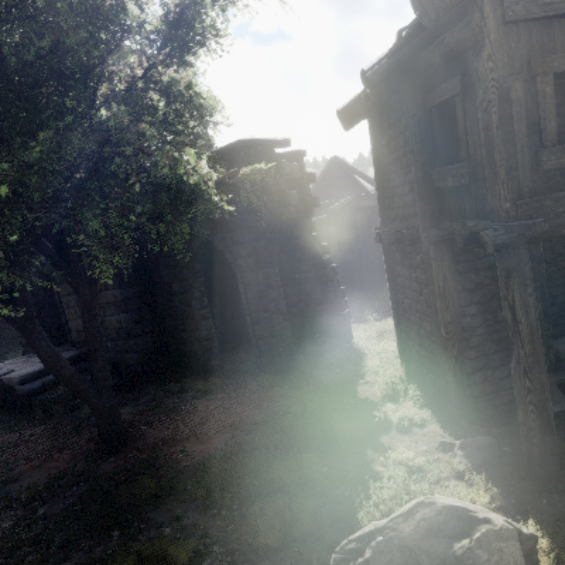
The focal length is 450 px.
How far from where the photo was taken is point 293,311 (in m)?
16.9

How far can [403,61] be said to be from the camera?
23.0 ft

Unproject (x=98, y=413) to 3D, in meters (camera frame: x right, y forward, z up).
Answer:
(-3.74, 10.05, -2.70)

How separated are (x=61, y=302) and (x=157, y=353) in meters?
3.81

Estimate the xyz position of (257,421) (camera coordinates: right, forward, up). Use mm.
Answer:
(-476, 10253, -3076)

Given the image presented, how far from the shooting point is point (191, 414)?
452 inches

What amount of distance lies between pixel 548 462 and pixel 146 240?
12968 millimetres

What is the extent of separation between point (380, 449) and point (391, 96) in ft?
22.0

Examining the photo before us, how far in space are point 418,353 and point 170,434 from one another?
5.76 m

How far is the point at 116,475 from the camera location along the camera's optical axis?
8840 millimetres

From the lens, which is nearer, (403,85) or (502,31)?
(502,31)

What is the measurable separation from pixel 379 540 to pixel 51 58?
754 cm

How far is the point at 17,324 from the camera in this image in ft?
30.0

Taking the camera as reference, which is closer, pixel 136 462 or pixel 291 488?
pixel 291 488

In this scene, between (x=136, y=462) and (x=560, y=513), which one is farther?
(x=136, y=462)

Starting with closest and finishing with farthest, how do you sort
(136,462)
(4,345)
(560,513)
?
1. (560,513)
2. (136,462)
3. (4,345)

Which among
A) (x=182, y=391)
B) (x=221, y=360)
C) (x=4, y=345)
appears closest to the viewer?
(x=182, y=391)

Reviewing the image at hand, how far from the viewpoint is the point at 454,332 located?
312 inches

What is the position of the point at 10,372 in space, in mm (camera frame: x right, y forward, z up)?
(-8271, 15298, -2755)

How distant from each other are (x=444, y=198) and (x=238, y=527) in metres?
5.99

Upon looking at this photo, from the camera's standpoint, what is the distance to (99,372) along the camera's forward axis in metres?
10.0

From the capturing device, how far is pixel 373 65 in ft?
24.2

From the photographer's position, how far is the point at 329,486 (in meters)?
7.09
